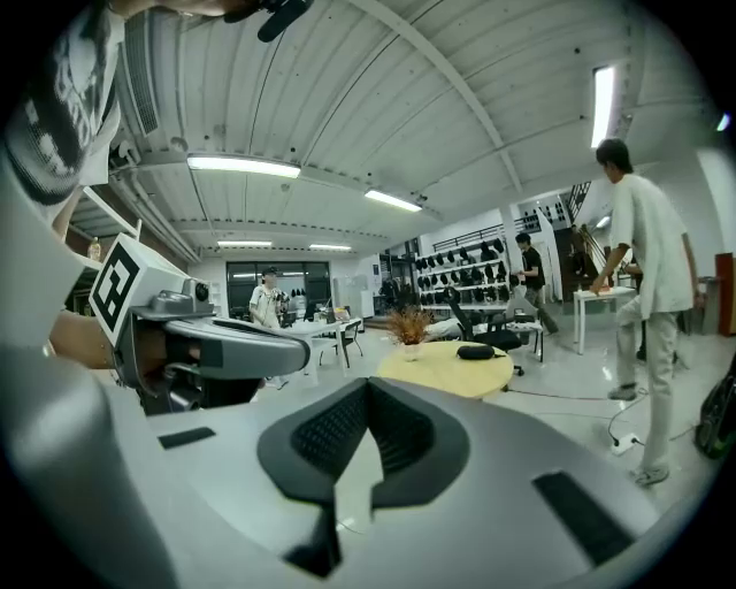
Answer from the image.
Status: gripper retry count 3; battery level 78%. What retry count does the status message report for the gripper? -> The reported gripper retry count is 3.
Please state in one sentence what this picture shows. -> The picture shows a wide-angle view of a bright indoor workspace with several people and tables, seen past grey gripper hardware in the foreground.
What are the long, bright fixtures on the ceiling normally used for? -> Illuminating the room.
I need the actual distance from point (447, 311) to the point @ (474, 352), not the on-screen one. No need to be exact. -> 3.5 m
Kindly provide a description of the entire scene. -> Grey gripper parts with black textured pads fill the foreground, and a second device bearing a black-and-white square marker appears on the left. Beyond them is a room with a pale floor, a round yellow table, white tables and people standing at various places. Dark items are arranged in rows along the far wall, and long light fixtures hang beneath a ribbed white ceiling.
